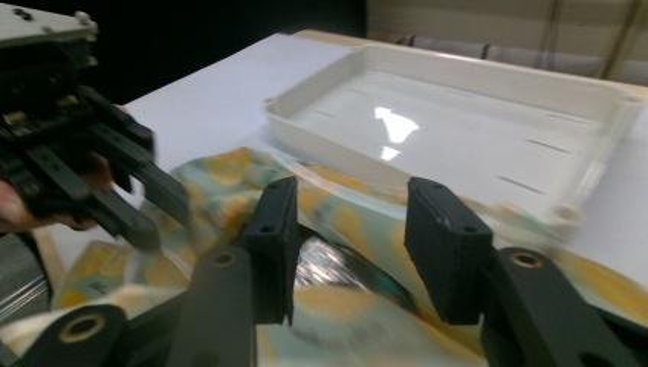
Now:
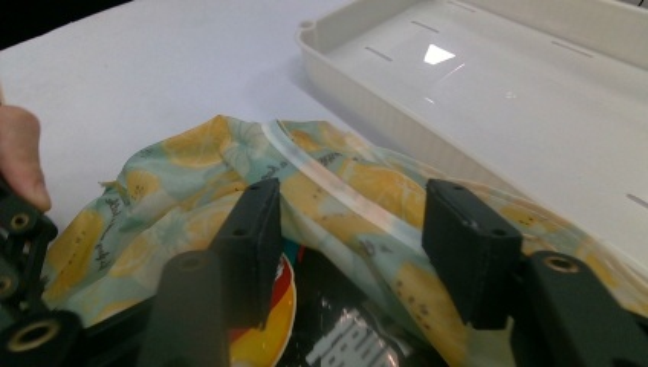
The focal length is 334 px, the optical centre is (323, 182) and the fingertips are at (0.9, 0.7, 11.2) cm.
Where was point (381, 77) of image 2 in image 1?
[330, 129]
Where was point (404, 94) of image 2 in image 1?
[348, 138]
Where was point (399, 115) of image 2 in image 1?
[351, 153]
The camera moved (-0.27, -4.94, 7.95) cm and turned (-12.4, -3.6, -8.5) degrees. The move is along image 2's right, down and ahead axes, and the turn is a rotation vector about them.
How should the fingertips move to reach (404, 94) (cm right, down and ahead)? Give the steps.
Same point in image 1: (348, 138)
Lens distortion: small
With the camera's turn undone = (348, 138) rotated by (12.4, 3.6, 8.5) degrees = (383, 67)
Shift in y = 67 − 94 = -27 px
Pixels from centre = 67 − 182 = -115 px
Depth = (focal length × move down − pixels from centre × move ahead) / shift = (334 × (-4.94) − (-115) × 7.95) / (-27) = (-1649.96 − (-914.25)) / (-27) = -735.71 / (-27) = 27.2 cm
Right of the camera = (x − centre x) × depth / focal length = (404 − 323) × 27.2 / 334 = 6.6 cm
Down from the camera = (y − centre y) × depth / focal length = (94 − 182) × 27.2 / 334 = -7.2 cm
From the fingertips = (right, down, depth) − fingertips = (6.6, -7.2, 27.2) − (0.9, 0.7, 11.2) = (5.7, -7.9, 16.0) cm
Between the fingers? no
